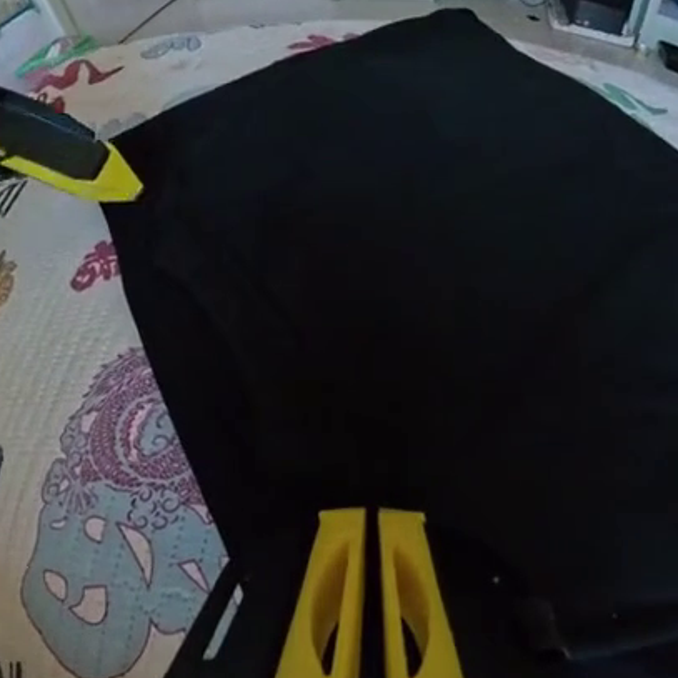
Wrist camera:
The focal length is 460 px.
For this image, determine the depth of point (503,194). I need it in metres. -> The camera is 0.322 metres from point (503,194).
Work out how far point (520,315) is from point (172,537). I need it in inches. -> About 9.1 inches.
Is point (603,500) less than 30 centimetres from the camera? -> yes
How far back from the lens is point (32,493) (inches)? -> 10.1 inches or so.
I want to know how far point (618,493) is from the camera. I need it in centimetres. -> That's 20.8 centimetres.
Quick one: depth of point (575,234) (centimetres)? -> It's about 30.0 centimetres away.
